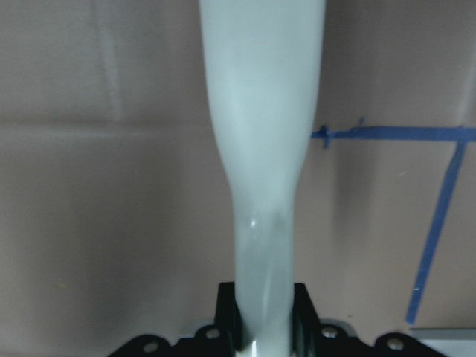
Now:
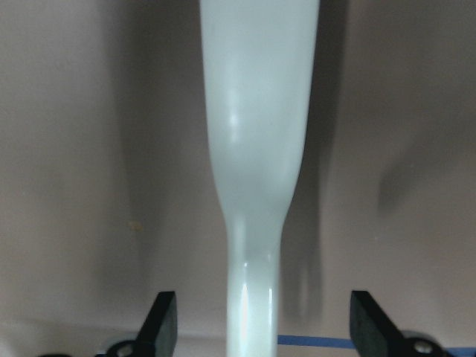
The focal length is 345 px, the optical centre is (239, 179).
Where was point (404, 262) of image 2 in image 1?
[366, 259]
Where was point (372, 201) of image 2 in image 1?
[329, 204]
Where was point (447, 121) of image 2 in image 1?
[387, 129]
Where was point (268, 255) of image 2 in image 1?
moved
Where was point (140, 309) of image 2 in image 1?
[128, 313]
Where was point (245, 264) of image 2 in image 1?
moved
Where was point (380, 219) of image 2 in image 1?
[338, 220]
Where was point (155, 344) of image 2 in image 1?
on the gripper
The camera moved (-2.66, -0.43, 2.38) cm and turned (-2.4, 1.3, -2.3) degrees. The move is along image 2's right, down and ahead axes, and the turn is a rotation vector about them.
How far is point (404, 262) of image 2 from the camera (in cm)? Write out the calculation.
In image 1: (366, 259)
Lens distortion: small
Without the rotation = (366, 259) rotated by (2.4, -1.3, 2.3) degrees = (353, 248)
Shift in x = 353 − 404 = -51 px
Pixels from centre = 353 − 239 = 114 px
Depth = (focal length × move right − pixels from centre × move ahead) / shift = (345 × (-2.66) − 114 × 2.38) / (-51) = (-917.7 − 271.32) / (-51) = -1189.02 / (-51) = 23.3 cm
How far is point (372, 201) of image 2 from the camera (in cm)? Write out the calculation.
In image 1: (329, 204)
Lens distortion: small
Without the rotation = (329, 204) rotated by (2.4, -1.3, 2.3) degrees = (320, 193)
Shift in x = 320 − 372 = -52 px
Pixels from centre = 320 − 239 = 81 px
Depth = (focal length × move right − pixels from centre × move ahead) / shift = (345 × (-2.66) − 81 × 2.38) / (-52) = (-917.7 − 192.78) / (-52) = -1110.48 / (-52) = 21.4 cm
